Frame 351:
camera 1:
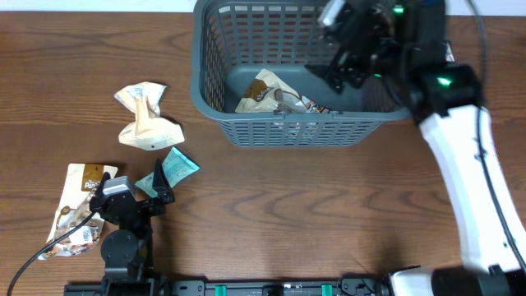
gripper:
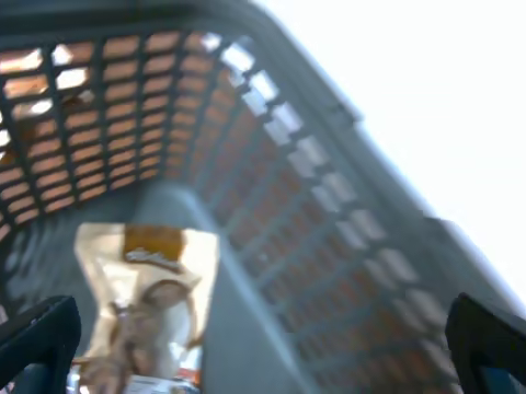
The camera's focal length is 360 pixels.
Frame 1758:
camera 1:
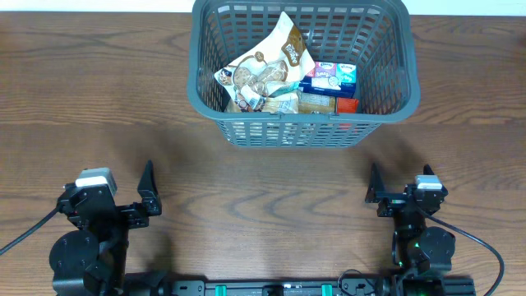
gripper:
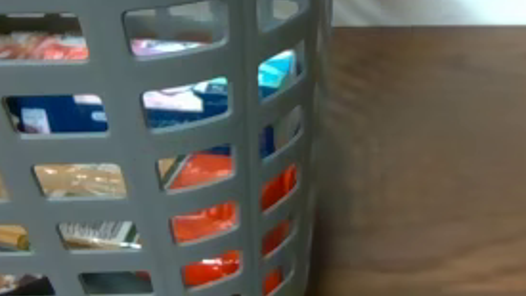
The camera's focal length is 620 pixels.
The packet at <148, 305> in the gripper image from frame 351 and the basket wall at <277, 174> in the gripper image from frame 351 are 17.7 cm apart.
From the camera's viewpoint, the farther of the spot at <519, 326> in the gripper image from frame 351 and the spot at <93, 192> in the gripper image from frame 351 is the spot at <93, 192> in the gripper image from frame 351.
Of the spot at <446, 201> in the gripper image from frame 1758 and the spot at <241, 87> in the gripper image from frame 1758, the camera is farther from the spot at <446, 201> in the gripper image from frame 1758.
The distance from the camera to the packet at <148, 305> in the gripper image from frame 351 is 34.5 cm.
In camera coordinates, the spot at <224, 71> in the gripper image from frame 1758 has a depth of 16.4 cm.
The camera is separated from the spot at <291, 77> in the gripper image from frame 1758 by 18.9 cm.
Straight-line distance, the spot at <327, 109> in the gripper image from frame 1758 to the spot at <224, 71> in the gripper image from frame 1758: 32.9 cm.
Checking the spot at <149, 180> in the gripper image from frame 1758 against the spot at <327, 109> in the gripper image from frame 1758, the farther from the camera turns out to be the spot at <327, 109> in the gripper image from frame 1758.
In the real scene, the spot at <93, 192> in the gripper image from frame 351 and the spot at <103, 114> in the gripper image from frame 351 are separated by 10.2 cm, point to point.
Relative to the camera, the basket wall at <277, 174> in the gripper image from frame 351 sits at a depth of 32.3 cm.
